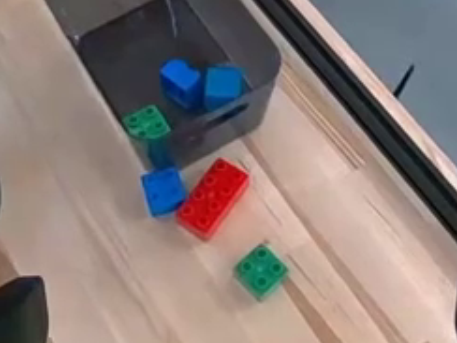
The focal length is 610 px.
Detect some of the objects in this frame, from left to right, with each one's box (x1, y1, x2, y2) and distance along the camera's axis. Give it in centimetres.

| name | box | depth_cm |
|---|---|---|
| green toy brick | [124, 105, 170, 141] | 52.3 |
| blue toy brick | [140, 169, 187, 217] | 50.8 |
| blue toy brick | [161, 60, 204, 111] | 53.0 |
| red toy brick | [176, 157, 249, 240] | 50.5 |
| blue toy brick | [204, 66, 243, 111] | 52.7 |
| green toy brick | [236, 244, 288, 300] | 47.8 |

